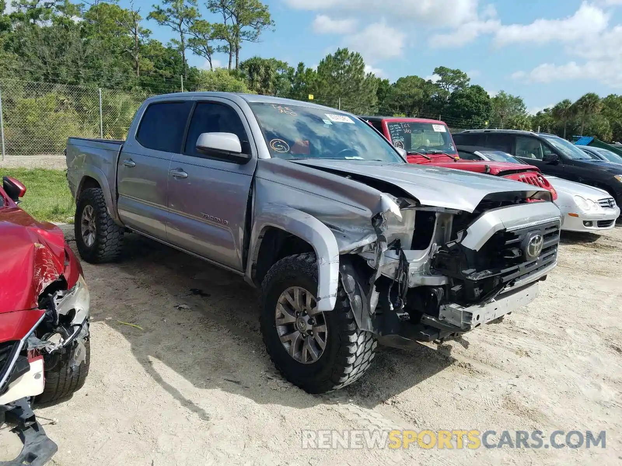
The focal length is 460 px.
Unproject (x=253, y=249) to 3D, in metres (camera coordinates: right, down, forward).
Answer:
(-0.42, 0.12, 3.37)

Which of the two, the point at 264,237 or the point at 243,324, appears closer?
the point at 264,237

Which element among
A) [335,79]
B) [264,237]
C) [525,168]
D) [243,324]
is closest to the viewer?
[264,237]

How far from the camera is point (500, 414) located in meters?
2.88

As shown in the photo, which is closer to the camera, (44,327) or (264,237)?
(44,327)

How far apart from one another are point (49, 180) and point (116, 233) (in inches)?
290

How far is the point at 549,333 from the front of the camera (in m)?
4.12

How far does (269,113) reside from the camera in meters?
3.81

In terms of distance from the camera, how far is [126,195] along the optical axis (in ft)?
15.9

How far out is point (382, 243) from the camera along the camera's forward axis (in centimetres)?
261

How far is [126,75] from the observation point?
24.2 meters

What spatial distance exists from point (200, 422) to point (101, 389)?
77 cm

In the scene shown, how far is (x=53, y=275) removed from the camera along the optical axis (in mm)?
2408

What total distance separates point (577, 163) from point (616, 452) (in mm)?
8531

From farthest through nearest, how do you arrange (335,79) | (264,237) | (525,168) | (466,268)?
1. (335,79)
2. (525,168)
3. (264,237)
4. (466,268)

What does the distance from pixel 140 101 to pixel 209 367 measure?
16073 millimetres

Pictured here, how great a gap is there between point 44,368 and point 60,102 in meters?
15.2

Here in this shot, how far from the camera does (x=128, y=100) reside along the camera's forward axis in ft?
55.0

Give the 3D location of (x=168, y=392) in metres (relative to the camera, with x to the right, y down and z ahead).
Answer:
(-0.91, 1.02, 2.96)

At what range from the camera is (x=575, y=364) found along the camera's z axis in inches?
140

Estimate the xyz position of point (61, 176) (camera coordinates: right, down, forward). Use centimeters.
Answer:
(-647, -148, 1202)

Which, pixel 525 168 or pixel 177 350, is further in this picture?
pixel 525 168

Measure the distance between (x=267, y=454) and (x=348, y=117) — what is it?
3.15 metres
